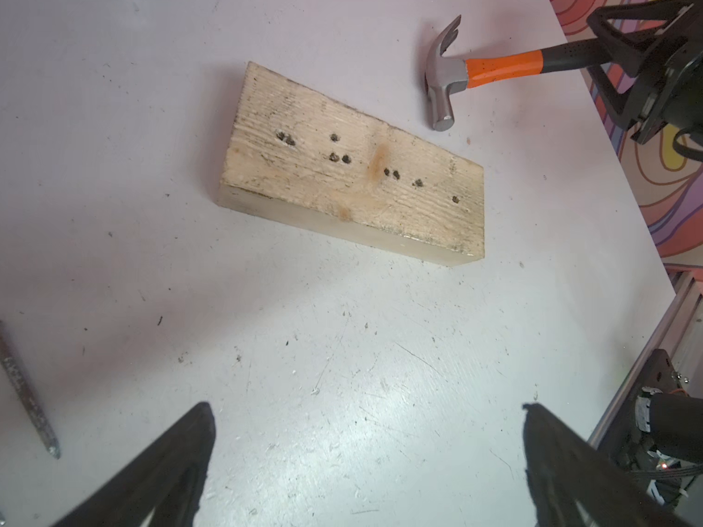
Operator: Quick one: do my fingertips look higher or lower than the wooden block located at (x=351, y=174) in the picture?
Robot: lower
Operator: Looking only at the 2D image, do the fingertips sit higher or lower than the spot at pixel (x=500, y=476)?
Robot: higher
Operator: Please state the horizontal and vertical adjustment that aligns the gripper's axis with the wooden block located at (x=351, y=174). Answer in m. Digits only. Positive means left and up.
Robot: [0.009, 0.034]
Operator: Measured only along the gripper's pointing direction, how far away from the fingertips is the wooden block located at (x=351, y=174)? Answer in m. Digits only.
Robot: 0.144
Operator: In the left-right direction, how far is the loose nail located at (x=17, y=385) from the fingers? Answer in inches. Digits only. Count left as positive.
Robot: 6.5
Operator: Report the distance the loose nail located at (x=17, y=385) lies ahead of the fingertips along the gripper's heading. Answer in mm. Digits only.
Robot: 40
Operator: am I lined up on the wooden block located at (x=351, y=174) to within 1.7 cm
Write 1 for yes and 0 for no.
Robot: 0
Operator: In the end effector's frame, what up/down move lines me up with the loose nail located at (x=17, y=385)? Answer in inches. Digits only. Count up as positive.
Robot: -1.3
